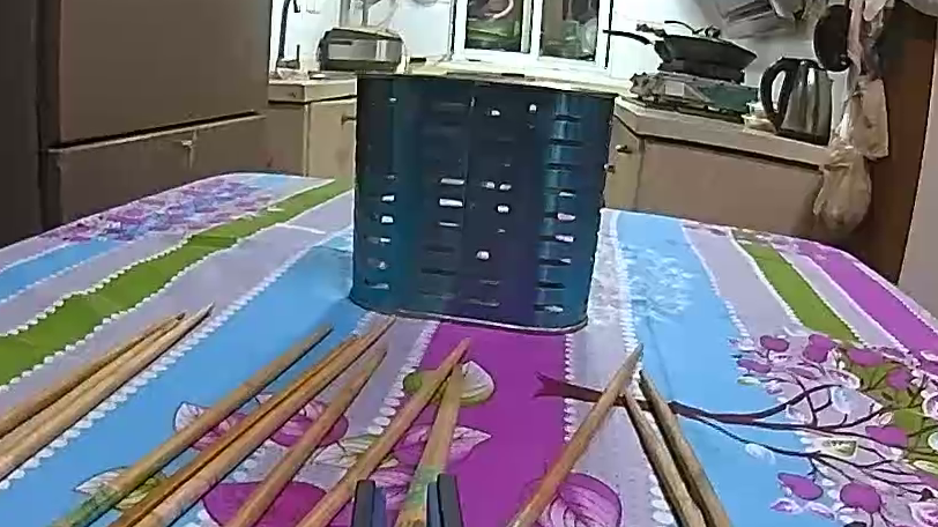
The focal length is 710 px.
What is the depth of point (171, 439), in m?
0.27
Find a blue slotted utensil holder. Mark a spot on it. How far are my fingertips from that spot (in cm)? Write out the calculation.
Where the fingertips would meet: at (405, 508), depth ≈ 12.9 cm
Blue slotted utensil holder: at (476, 215), depth ≈ 39.7 cm
Ahead = object depth - fingertip depth = 39.7 - 12.9 = 26.8 cm
Right of the fingertips ≈ 4.2 cm
Down from the fingertips ≈ -9.1 cm
Straight-line distance = sqrt(ahead^2 + right^2 + down^2) = sqrt(26.8^2 + 4.2^2 + (-9.1)^2) = 28.6 cm
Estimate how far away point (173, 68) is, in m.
1.00
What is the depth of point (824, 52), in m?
1.26
